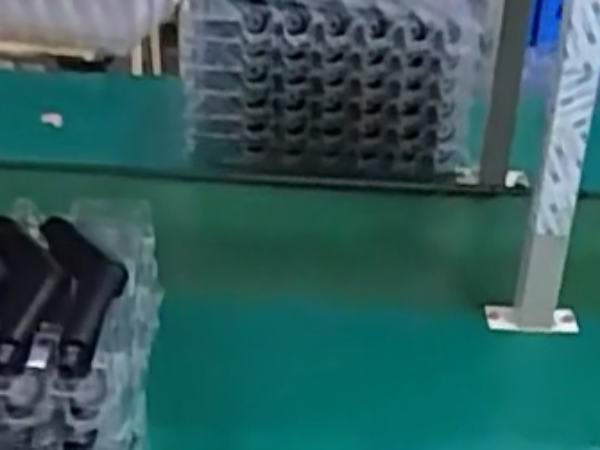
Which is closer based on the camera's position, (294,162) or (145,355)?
(145,355)

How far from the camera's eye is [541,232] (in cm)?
111.2

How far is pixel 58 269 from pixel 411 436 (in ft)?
1.205

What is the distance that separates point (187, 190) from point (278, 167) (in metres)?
0.124

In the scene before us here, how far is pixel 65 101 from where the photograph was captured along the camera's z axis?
1.517 metres

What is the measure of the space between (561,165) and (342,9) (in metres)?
0.462

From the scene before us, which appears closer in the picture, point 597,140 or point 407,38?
point 407,38

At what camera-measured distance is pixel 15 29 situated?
5.428 feet

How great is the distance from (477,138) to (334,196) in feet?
1.055

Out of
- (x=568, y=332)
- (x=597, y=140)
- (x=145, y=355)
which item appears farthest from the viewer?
(x=597, y=140)

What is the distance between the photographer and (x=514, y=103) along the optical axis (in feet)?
4.626

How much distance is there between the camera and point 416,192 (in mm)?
1432

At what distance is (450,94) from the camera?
4.875ft

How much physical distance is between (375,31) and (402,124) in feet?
0.431

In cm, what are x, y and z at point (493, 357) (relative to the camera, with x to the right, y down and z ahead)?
(20.3, 13.9, 113.2)

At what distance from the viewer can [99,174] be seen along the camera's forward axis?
1.383 metres

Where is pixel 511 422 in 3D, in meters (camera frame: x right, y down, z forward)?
(0.205, 0.191, 1.046)

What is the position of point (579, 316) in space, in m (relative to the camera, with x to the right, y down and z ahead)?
(0.303, 0.099, 1.166)

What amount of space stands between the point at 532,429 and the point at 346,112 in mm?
530

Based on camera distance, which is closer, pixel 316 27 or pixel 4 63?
pixel 316 27

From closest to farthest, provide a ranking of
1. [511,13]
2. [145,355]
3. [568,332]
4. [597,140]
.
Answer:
[145,355]
[568,332]
[511,13]
[597,140]

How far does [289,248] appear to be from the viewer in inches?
50.90

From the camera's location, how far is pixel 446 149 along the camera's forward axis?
4.786ft
